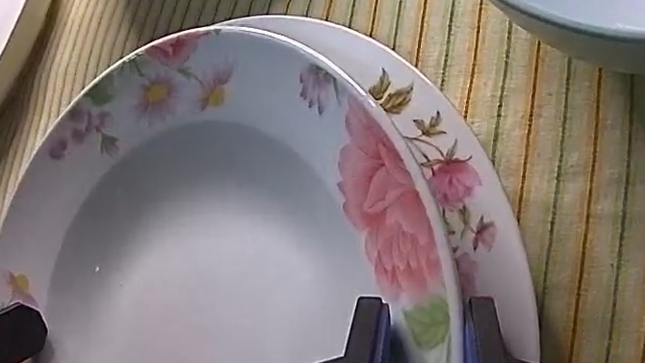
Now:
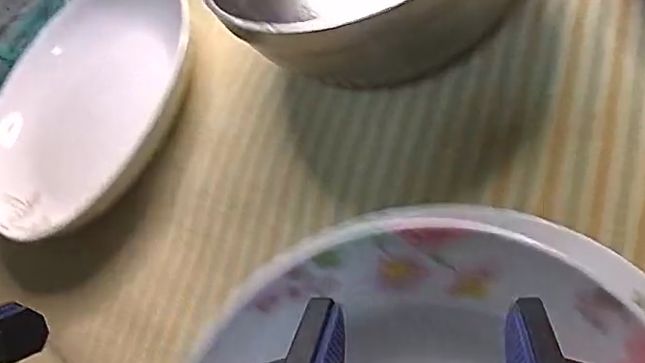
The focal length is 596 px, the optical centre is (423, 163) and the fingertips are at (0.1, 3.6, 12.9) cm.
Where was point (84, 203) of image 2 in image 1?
out of view
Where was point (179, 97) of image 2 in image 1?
[47, 1]
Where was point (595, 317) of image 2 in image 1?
[312, 96]
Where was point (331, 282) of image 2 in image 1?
[105, 117]
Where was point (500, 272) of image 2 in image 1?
[233, 70]
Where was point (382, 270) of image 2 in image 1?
[144, 96]
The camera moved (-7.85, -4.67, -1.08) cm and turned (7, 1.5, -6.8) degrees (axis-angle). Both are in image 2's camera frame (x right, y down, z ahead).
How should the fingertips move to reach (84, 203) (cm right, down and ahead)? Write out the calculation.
Same point in image 1: out of view, so can't triangulate
Depth by eye: about 25.1 cm
Right of the camera: about -16.2 cm
Down from the camera: about 1.9 cm
Offset = (right, down, depth) - fingertips = (-16.2, 1.9, 25.1) - (0.1, 3.6, 12.9) = (-16.3, -1.7, 12.2) cm
Would closing now pinch that exact spot? no
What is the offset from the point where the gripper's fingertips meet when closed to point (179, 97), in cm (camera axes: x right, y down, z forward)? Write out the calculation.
Same point in image 1: (47, 1)
Lens distortion: too large to triangulate
Depth by eye: about 28.0 cm
Right of the camera: about -12.2 cm
Down from the camera: about -3.3 cm
Offset = (right, down, depth) - fingertips = (-12.2, -3.3, 28.0) - (0.1, 3.6, 12.9) = (-12.3, -6.9, 15.1) cm
Would closing now pinch that exact spot? no
